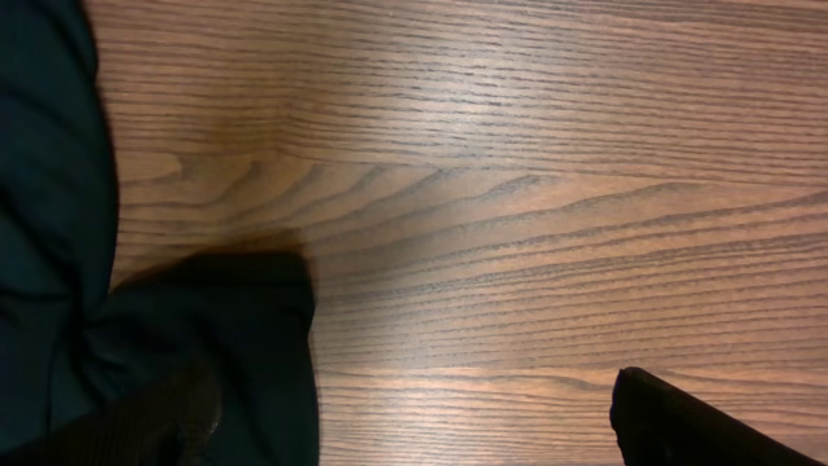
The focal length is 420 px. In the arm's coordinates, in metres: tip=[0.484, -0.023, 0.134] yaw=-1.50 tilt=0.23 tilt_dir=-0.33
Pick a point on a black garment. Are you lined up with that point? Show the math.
Black garment: pixel (93, 343)
Spot straight below the gripper: (390, 234)
Gap right in the picture ≈ -0.150 m
Gap up in the picture ≈ -0.051 m
Picture right, in the arm's axes = (cos(yaw), sin(yaw)) = (cos(-1.50), sin(-1.50)) = (0.071, -0.997)
Picture up, in the arm's axes = (-sin(yaw), cos(yaw)) = (0.997, 0.071)
Move = gap right · picture right + gap up · picture up = -0.150 · (0.071, -0.997) + (-0.051) · (0.997, 0.071) = (-0.061, 0.146) m
New position = tip + move = (0.484, -0.023) + (-0.061, 0.146) = (0.423, 0.123) m
Distance to move = √((-0.061)² + 0.146²) = 0.158 m
Lined up (within 0.02 m)? 0.158 ≥ 0.02, so no
